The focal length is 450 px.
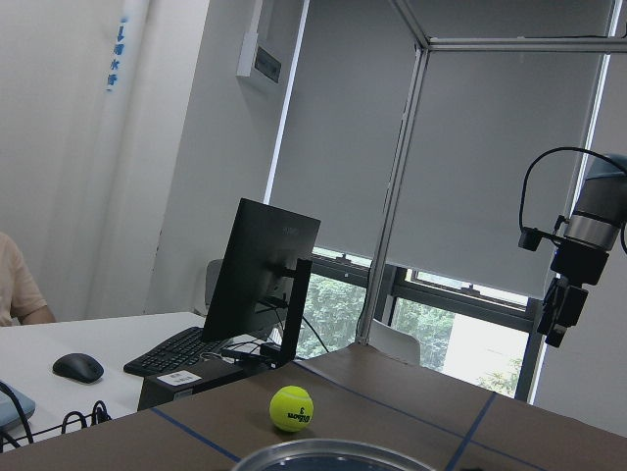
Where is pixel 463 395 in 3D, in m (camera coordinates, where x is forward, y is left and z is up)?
(1.084, -0.358, -0.378)

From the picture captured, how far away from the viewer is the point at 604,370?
2079mm

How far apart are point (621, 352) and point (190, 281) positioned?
2133 millimetres

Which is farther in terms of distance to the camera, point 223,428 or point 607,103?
point 607,103

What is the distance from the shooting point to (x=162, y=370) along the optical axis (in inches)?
41.54

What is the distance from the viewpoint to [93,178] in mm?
2310

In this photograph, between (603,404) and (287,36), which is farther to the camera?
(287,36)

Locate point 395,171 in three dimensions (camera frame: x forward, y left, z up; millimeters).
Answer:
(1369, -246, 199)

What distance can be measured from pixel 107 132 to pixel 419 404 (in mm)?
2052

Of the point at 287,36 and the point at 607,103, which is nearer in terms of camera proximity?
the point at 607,103

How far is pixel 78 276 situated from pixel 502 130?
231.8cm

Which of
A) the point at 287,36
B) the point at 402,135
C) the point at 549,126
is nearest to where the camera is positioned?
the point at 402,135

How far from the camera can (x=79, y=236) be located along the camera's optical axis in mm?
2327

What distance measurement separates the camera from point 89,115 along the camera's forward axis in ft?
7.847

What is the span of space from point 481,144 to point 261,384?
1989 mm

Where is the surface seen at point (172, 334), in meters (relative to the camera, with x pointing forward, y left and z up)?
(1.384, 0.428, -0.294)

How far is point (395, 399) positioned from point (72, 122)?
2283mm

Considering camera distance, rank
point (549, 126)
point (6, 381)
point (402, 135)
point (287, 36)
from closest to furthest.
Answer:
point (6, 381) → point (402, 135) → point (549, 126) → point (287, 36)

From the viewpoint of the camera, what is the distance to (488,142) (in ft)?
7.886

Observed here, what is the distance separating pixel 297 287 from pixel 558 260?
24.12 inches

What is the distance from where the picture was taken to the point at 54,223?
2.445 metres

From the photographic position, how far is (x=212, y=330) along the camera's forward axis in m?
0.956

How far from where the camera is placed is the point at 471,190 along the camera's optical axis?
95.55 inches
